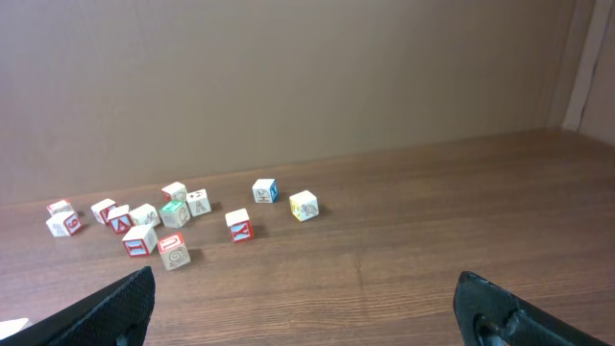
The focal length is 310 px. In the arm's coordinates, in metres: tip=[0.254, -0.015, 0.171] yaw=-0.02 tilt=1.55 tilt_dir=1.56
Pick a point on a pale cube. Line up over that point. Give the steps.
Pale cube: at (197, 200)
Where the gripper would land: below the picture
Error right in the picture: about -0.195 m
Error up in the picture: about 0.354 m
Picture right, in the arm's axes = (cos(yaw), sin(yaw)) = (cos(-0.02), sin(-0.02)) = (1.000, -0.020)
Picture up, in the arm's axes = (-sin(yaw), cos(yaw)) = (0.020, 1.000)
Move = error right * picture right + error up * picture up = -0.195 * (1.000, -0.020) + 0.354 * (0.020, 1.000) = (-0.188, 0.358) m
Target = tip + move = (0.254, -0.015) + (-0.188, 0.358) = (0.066, 0.343) m
Length of the move = sqrt((-0.188)^2 + 0.358^2) = 0.404 m
Lined up already (within 0.02 m)? 0.404 >= 0.02, so no
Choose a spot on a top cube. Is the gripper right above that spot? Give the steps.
Top cube: at (265, 185)
Where the gripper would land: below the picture
Error right in the picture: about -0.088 m
Error up in the picture: about 0.375 m
Picture right, in the arm's axes = (cos(yaw), sin(yaw)) = (cos(-0.02), sin(-0.02)) = (1.000, -0.020)
Picture up, in the arm's axes = (-sin(yaw), cos(yaw)) = (0.020, 1.000)
Move = error right * picture right + error up * picture up = -0.088 * (1.000, -0.020) + 0.375 * (0.020, 1.000) = (-0.080, 0.377) m
Target = tip + move = (0.254, -0.015) + (-0.080, 0.377) = (0.174, 0.362) m
Length of the move = sqrt((-0.080)^2 + 0.377^2) = 0.385 m
Lined up (within 0.02 m)? 0.385 >= 0.02, so no
